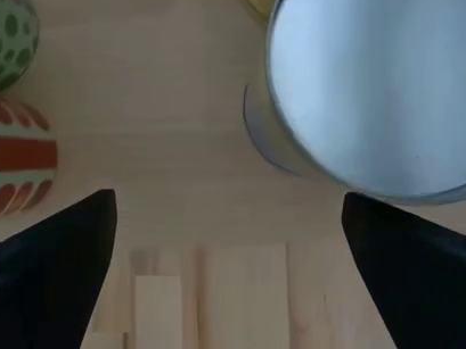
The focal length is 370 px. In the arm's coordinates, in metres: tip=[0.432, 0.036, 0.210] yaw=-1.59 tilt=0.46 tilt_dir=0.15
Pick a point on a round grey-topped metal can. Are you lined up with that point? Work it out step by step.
Round grey-topped metal can: at (405, 104)
Where the gripper would land: (238, 201)
Error right in the picture ≈ 0.039 m
Error up in the picture ≈ 0.027 m
Picture right, in the arm's axes = (cos(yaw), sin(yaw)) = (cos(-1.59), sin(-1.59)) = (-0.019, -1.000)
Picture up, in the arm's axes = (-sin(yaw), cos(yaw)) = (1.000, -0.019)
Move = error right · picture right + error up · picture up = 0.039 · (-0.019, -1.000) + 0.027 · (1.000, -0.019) = (0.026, -0.040) m
Goal = tip + move = (0.432, 0.036) + (0.026, -0.040) = (0.458, -0.004) m
Length of the move = √(0.026² + (-0.040)²) = 0.048 m
Lined up (within 0.02 m)? 0.048 ≥ 0.02, so no
